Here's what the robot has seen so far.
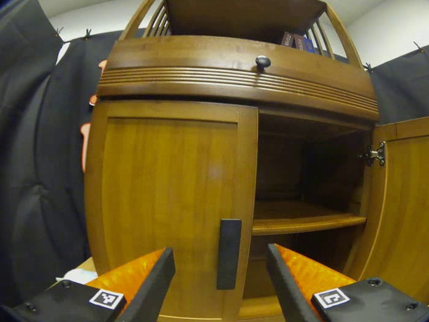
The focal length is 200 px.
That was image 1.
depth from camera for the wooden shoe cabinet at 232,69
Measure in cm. approximately 28.2 cm
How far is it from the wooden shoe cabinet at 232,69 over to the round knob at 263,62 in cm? approximately 5.1 cm
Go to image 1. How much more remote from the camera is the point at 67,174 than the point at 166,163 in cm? approximately 47.8 cm
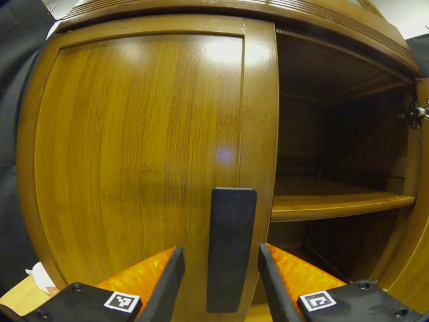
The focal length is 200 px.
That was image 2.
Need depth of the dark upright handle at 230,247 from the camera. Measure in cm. approximately 14.8 cm
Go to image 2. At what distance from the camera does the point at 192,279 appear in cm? approximately 16.6 cm
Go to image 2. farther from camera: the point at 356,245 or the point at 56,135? the point at 356,245
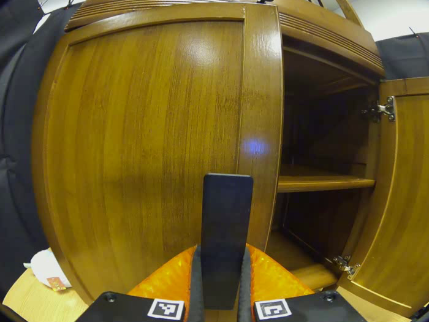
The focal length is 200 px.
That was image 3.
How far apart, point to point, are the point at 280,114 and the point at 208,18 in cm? approximately 12.8 cm
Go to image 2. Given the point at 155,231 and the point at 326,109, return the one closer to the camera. the point at 155,231
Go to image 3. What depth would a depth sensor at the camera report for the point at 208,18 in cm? approximately 14.1 cm
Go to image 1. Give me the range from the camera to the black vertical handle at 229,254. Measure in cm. approximately 27.3 cm
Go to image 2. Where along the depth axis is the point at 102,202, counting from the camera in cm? approximately 15.6 cm
